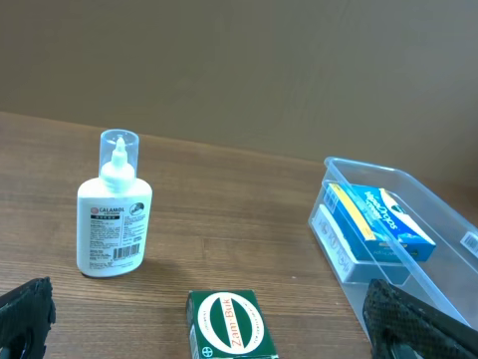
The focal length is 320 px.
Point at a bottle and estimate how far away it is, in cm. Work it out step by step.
Location: (114, 194)
Endpoints: (78, 203), (150, 203)
Span in the image = 150 − 78 = 72 px
Actual span ≈ 6.0 cm
Distance from the camera = focal length × actual span ÷ span in the image = 320 × 6.0 ÷ 72 = 26.7 cm
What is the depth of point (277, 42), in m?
0.550
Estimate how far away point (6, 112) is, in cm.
56.7
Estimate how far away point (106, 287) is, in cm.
30.0
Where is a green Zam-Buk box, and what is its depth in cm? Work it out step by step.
Location: (226, 324)
Endpoints: (188, 324), (264, 324)
Span in the image = 264 − 188 = 76 px
Actual span ≈ 6.3 cm
Distance from the camera = focal length × actual span ÷ span in the image = 320 × 6.3 ÷ 76 = 26.5 cm
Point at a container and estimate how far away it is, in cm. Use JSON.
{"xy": [470, 280], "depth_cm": 34.4}
